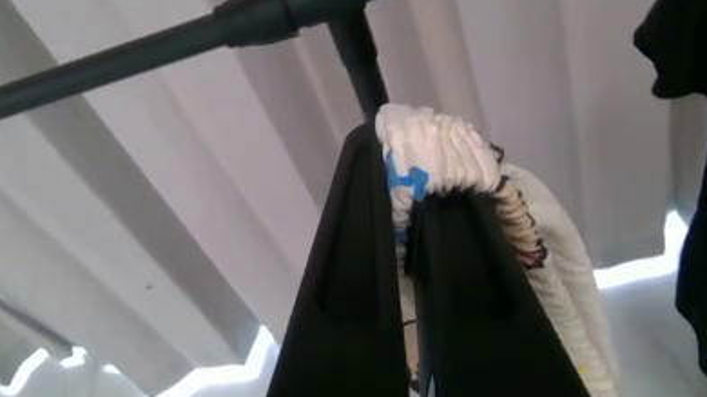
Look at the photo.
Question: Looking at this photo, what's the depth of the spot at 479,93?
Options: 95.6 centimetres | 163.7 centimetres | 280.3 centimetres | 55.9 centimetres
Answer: 95.6 centimetres

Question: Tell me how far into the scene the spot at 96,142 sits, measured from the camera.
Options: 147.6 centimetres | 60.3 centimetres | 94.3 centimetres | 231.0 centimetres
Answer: 94.3 centimetres

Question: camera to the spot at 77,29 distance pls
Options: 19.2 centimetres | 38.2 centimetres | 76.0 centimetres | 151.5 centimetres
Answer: 76.0 centimetres

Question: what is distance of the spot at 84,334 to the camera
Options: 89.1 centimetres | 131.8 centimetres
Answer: 131.8 centimetres

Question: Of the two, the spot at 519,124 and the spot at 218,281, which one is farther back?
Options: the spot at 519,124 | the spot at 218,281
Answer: the spot at 218,281

